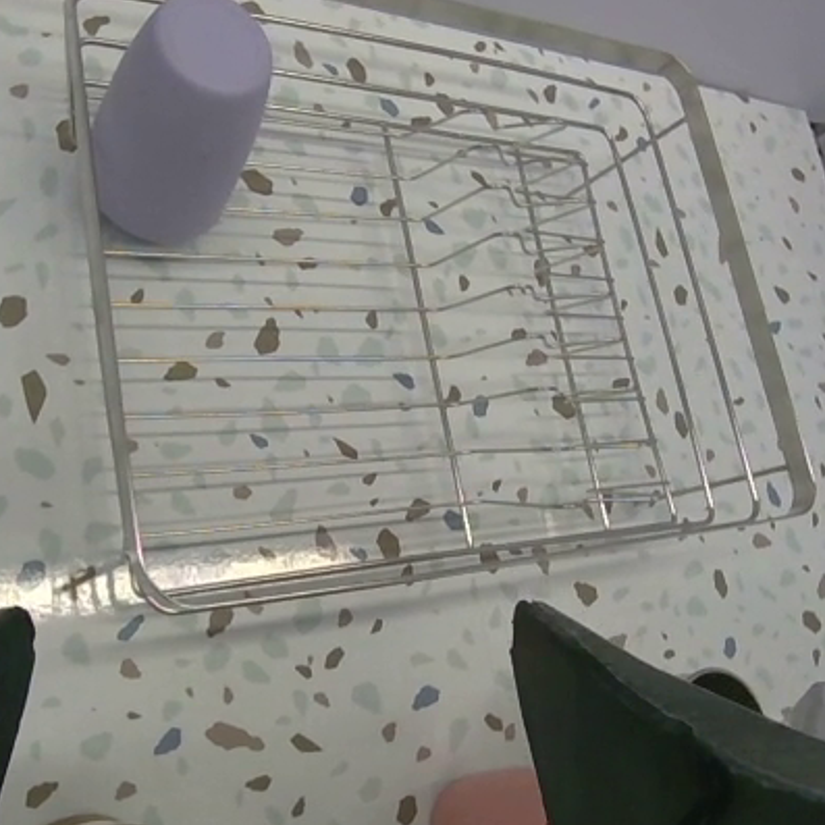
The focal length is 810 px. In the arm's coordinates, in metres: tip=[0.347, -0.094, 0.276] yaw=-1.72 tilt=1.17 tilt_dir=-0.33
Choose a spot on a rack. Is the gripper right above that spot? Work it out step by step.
Rack: pixel (464, 337)
Spot straight below the gripper: (70, 679)
Error right in the picture ≈ 0.232 m
Error up in the picture ≈ 0.224 m
Picture right, in the arm's axes = (cos(yaw), sin(yaw)) = (cos(-1.72), sin(-1.72)) = (-0.149, -0.989)
Picture up, in the arm's axes = (-sin(yaw), cos(yaw)) = (0.989, -0.149)
Move = error right × picture right + error up × picture up = 0.232 × (-0.149, -0.989) + 0.224 × (0.989, -0.149) = (0.187, -0.263) m
Target = tip + move = (0.347, -0.094) + (0.187, -0.263) = (0.534, -0.357) m
Distance to move = √(0.187² + (-0.263)²) = 0.323 m
Lined up (within 0.02 m)? 0.323 ≥ 0.02, so no
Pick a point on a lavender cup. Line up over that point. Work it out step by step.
Lavender cup: pixel (177, 119)
Spot straight below the gripper: (70, 679)
Error right in the picture ≈ 0.008 m
Error up in the picture ≈ 0.227 m
Picture right, in the arm's axes = (cos(yaw), sin(yaw)) = (cos(-1.72), sin(-1.72)) = (-0.149, -0.989)
Picture up, in the arm's axes = (-sin(yaw), cos(yaw)) = (0.989, -0.149)
Move = error right × picture right + error up × picture up = 0.008 × (-0.149, -0.989) + 0.227 × (0.989, -0.149) = (0.223, -0.042) m
Target = tip + move = (0.347, -0.094) + (0.223, -0.042) = (0.570, -0.136) m
Distance to move = √(0.223² + (-0.042)²) = 0.227 m
Lined up to begin with (within 0.02 m)? 0.227 ≥ 0.02, so no
